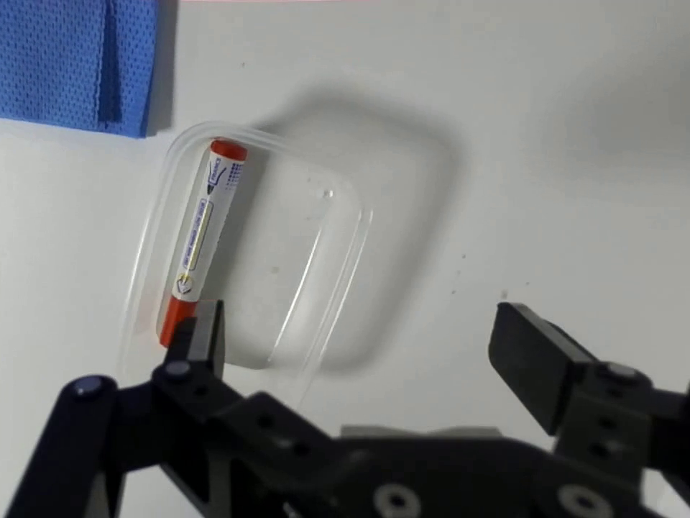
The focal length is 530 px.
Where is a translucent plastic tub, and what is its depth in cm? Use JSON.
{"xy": [296, 227], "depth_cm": 32.7}
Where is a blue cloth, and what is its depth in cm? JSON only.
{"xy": [44, 62], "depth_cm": 28.2}
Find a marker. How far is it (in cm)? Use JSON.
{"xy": [226, 152], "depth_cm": 30.1}
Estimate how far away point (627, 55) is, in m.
0.30
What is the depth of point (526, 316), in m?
0.15
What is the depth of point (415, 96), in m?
0.30
